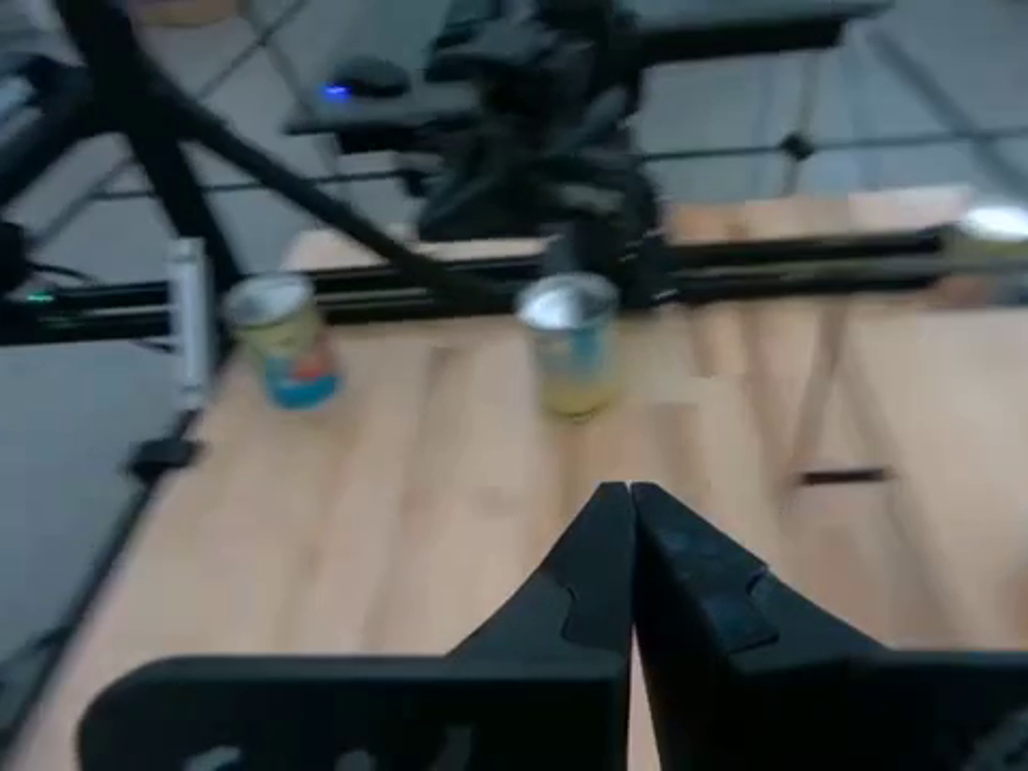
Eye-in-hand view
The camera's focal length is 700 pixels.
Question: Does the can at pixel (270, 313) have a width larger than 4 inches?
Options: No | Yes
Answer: No

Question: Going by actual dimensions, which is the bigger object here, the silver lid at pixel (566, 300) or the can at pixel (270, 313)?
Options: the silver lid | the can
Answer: the can

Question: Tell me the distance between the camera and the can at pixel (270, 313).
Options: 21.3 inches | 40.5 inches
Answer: 21.3 inches

